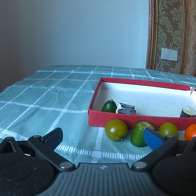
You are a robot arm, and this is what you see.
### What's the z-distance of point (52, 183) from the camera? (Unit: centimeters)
It's about 4.5 cm away.

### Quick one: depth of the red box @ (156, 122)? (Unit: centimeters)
I'd say 19.0 cm.

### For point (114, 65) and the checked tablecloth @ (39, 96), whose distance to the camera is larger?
Point (114, 65) is more distant.

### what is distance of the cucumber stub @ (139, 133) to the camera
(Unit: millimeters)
I'd estimate 170 mm.

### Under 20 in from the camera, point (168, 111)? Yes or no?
Yes.

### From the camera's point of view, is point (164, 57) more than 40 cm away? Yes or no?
Yes.

